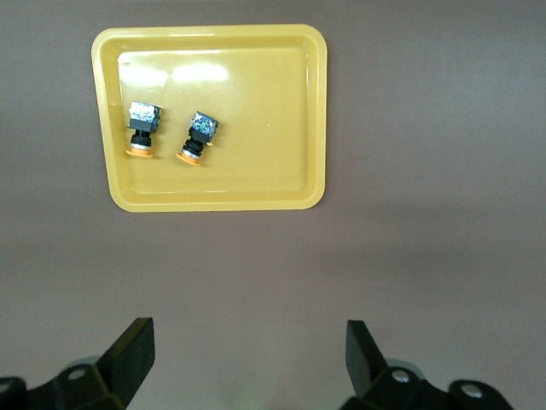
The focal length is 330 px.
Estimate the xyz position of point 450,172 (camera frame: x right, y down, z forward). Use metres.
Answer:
(0.284, -0.054, 0.530)

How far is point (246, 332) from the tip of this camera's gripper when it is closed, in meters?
0.468

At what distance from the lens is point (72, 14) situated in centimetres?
47.7

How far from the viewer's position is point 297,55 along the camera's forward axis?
1.608 ft

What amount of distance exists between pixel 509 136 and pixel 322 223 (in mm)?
324

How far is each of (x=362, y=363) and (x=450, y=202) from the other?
1.630 feet

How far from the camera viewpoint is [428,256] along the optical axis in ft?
1.848

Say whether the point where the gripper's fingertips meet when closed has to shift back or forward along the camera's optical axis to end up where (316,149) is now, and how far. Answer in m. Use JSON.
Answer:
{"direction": "forward", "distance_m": 0.335}

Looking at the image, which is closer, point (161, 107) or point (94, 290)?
point (161, 107)

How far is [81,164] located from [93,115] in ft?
0.266

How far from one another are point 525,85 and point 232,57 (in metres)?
0.446

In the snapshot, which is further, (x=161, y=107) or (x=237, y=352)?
(x=237, y=352)

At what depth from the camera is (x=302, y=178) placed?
1.756ft

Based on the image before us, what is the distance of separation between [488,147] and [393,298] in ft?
0.964

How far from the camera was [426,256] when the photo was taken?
0.563 metres

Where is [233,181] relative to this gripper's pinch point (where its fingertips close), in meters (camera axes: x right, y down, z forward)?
(-0.057, -0.100, 0.372)

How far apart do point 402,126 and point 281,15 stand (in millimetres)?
246

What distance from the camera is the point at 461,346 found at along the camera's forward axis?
23.76 inches

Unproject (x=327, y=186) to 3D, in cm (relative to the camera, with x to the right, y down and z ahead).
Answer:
(8.4, -3.2, 53.5)

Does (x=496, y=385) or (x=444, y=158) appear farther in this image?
(x=496, y=385)

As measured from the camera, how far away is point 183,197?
532mm

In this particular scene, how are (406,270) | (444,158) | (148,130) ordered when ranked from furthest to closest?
(406,270) → (444,158) → (148,130)

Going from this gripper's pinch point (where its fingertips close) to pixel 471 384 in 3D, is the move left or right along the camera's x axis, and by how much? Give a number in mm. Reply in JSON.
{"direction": "right", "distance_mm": 70}

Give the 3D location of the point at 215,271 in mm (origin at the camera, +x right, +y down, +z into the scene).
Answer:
(-103, 112, 571)

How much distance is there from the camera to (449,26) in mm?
479

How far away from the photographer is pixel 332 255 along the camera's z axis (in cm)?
56.3

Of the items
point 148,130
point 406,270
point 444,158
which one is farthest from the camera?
point 406,270
